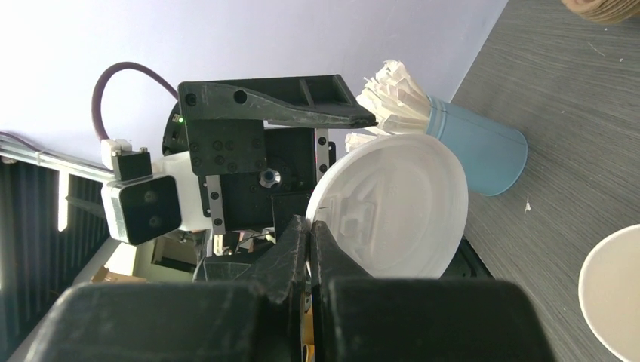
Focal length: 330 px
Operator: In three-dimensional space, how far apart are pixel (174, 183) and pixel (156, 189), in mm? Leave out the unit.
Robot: 14
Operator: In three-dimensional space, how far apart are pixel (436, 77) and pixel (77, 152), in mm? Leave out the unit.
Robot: 854
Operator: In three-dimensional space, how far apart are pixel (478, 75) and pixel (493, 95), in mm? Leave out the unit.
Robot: 86
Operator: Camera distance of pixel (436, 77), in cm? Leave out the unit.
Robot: 71
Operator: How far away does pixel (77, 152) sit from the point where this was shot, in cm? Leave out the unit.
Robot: 77
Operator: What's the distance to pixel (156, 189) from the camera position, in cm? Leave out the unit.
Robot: 22
